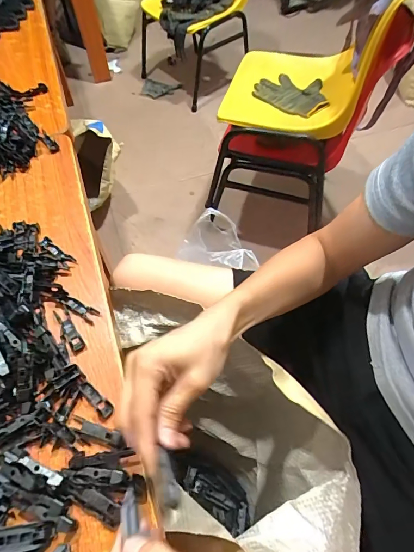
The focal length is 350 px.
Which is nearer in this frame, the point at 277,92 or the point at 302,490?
the point at 302,490

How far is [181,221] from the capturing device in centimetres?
127.7

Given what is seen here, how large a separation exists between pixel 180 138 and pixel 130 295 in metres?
1.272

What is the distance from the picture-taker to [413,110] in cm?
169.7

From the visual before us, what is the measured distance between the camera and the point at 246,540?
366 mm

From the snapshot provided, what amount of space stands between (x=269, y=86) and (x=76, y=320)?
0.928m

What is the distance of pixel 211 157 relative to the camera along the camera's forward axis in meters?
1.461

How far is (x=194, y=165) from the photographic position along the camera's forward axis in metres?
1.421

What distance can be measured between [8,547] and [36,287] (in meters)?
0.226

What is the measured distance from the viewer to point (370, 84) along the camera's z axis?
755 mm

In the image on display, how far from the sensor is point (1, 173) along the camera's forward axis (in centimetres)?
49.2

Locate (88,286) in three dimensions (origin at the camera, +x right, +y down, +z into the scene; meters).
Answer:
(-0.135, 0.012, 0.404)

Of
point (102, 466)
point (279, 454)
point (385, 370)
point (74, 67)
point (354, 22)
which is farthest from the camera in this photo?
point (74, 67)

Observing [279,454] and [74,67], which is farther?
[74,67]

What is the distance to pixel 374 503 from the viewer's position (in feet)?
1.194

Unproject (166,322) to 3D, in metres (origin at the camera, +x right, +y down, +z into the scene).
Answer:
(-0.058, 0.066, 0.500)

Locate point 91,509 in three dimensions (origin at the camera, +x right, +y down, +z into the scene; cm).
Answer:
(-9.4, 18.8, 28.6)

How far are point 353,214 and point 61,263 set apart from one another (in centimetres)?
32.9

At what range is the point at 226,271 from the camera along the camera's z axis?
0.525 m

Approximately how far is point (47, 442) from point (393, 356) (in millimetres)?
346

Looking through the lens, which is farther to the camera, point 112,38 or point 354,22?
point 112,38

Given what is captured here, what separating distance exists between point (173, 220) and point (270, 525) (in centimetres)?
102.6

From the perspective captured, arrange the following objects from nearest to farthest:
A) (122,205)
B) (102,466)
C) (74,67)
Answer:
1. (102,466)
2. (122,205)
3. (74,67)
